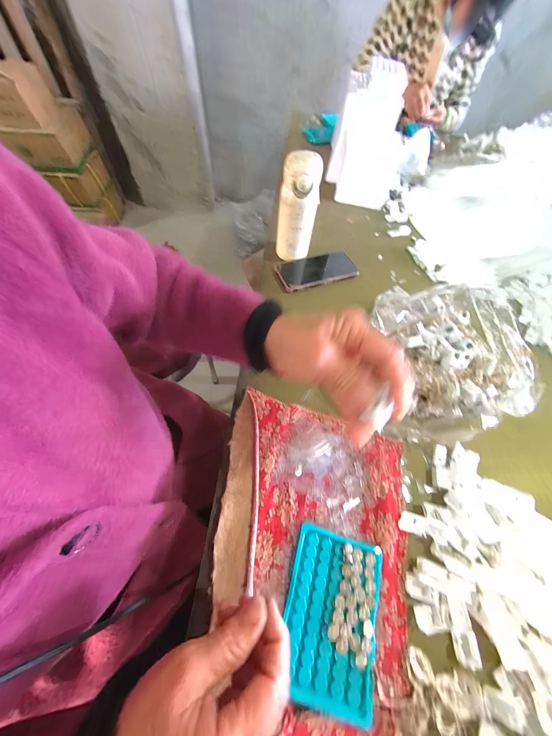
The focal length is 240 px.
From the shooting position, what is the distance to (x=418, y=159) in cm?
66.3

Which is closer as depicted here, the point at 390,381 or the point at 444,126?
the point at 390,381

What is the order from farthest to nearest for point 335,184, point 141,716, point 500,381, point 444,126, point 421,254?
point 444,126 → point 335,184 → point 421,254 → point 500,381 → point 141,716

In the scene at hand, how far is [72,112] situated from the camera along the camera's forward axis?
126.6cm

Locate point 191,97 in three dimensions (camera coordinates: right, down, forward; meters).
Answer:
(-0.447, -1.435, 1.257)

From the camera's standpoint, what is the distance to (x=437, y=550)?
28.2 centimetres

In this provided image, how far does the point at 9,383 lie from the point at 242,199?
1.784 metres

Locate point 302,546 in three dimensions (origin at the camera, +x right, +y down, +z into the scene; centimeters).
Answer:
(3.0, 20.2, 26.8)

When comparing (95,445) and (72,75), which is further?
(72,75)

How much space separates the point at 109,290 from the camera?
202mm

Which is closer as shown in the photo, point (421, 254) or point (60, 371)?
point (60, 371)

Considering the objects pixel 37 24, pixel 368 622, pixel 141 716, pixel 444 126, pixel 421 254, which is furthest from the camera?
pixel 37 24

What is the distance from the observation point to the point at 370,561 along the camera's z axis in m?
0.263

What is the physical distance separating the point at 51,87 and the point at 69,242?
2.036m

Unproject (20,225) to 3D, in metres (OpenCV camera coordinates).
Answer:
(-0.148, -0.083, 0.138)

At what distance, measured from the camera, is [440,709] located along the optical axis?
21.8 centimetres

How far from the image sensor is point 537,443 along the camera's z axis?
37.6 cm

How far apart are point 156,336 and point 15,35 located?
2.097 m

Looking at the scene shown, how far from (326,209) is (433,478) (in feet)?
2.078

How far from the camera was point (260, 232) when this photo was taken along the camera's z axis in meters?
1.397

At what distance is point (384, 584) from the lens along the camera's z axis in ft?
0.847

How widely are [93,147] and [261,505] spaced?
2.117 m

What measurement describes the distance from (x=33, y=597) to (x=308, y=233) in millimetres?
582
